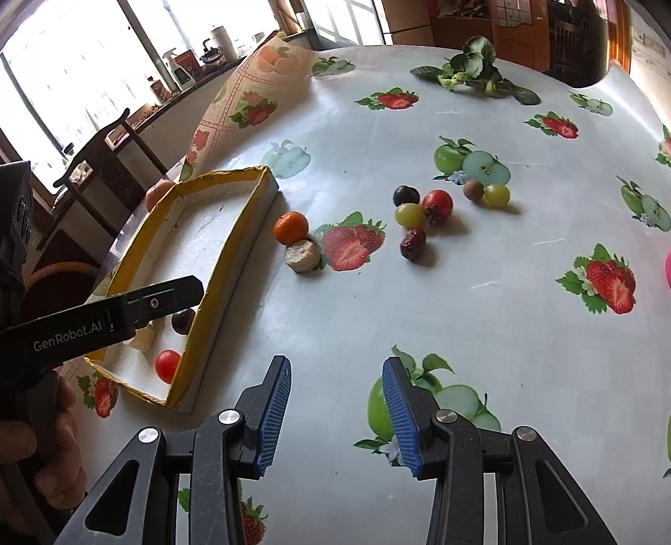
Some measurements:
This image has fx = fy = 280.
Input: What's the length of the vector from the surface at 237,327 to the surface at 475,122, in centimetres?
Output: Measured in 3D, the distance from the surface at 237,327 to the surface at 475,122 is 38.4 cm.
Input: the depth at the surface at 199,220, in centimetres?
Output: Looking through the camera, the surface at 199,220 is about 36.9 cm away.
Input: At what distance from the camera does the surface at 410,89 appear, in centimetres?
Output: Looking through the camera, the surface at 410,89 is about 36.9 cm away.
